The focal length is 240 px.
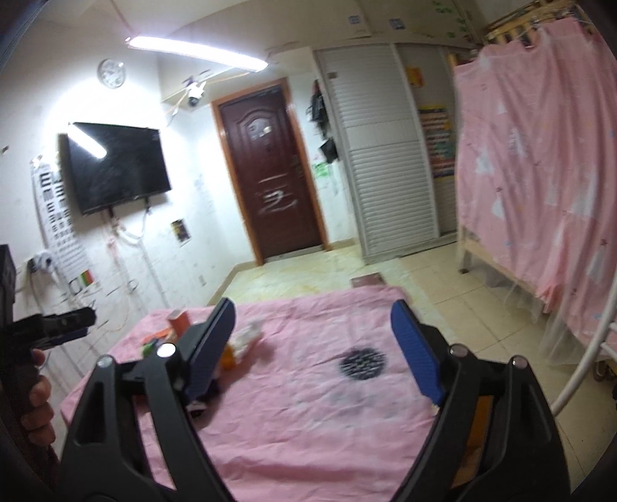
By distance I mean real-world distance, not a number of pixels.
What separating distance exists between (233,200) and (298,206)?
77.5 cm

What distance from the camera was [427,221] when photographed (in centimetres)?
205.3

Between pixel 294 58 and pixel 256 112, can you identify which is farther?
pixel 256 112

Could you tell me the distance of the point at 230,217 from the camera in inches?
106.29

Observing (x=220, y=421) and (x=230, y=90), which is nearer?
(x=220, y=421)

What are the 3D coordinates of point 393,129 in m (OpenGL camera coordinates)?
(0.695, 0.983, -1.805)

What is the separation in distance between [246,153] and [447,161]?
2180 mm

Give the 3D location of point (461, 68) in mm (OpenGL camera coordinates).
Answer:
(1008, 1187, -1033)

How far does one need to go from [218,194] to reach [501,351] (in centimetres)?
294.6

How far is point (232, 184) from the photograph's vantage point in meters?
2.560

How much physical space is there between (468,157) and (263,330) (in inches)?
62.18

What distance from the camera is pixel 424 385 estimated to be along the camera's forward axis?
0.230 feet

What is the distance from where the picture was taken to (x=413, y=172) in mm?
1916

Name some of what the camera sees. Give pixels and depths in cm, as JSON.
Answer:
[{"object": "door", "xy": [270, 174], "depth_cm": 264.5}]

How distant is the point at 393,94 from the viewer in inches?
67.14

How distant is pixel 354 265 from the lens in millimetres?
2264

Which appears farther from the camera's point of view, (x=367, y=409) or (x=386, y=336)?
(x=386, y=336)

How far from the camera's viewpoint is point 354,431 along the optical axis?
0.537ft
